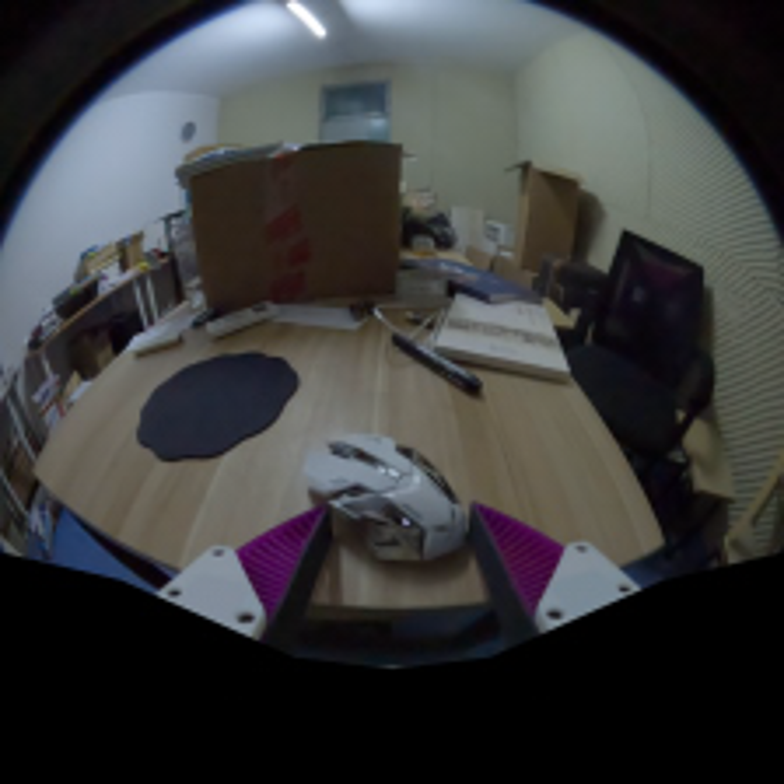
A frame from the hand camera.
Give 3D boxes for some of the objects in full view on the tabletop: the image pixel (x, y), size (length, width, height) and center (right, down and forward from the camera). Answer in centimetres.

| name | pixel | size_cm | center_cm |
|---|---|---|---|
| white computer mouse | [404, 509] | [11.8, 6.1, 4.4] | [-0.7, 6.8, 19.4] |

